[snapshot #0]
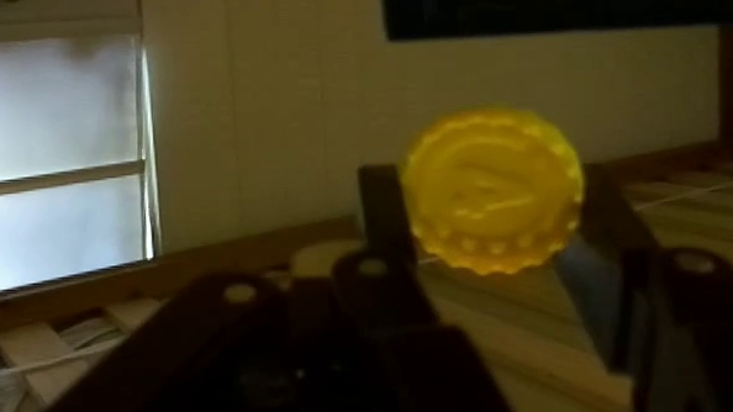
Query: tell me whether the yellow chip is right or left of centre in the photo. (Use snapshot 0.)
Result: right
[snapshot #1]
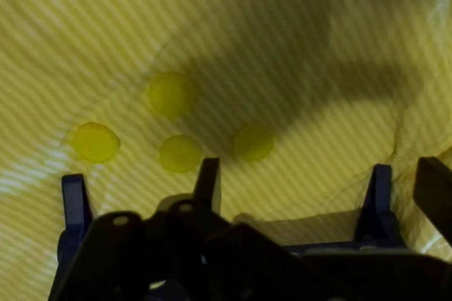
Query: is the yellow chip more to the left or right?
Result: left
